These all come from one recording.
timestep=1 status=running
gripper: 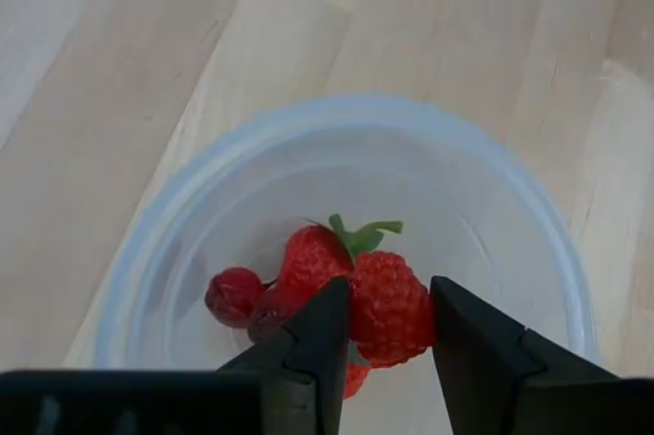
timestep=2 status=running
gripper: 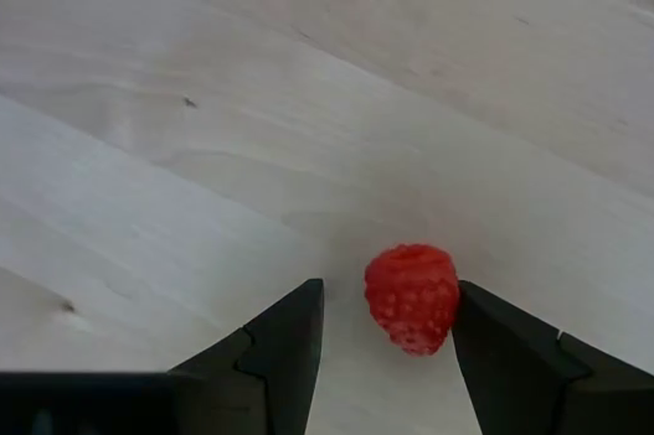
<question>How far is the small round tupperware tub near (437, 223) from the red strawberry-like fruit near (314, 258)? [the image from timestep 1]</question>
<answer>They're about 7.5 cm apart.</answer>
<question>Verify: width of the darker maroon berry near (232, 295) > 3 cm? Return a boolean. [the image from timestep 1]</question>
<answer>false</answer>
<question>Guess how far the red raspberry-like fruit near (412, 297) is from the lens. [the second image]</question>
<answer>Estimated at 9.5 cm.</answer>
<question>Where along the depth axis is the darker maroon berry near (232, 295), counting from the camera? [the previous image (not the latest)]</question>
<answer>13.2 cm or so.</answer>
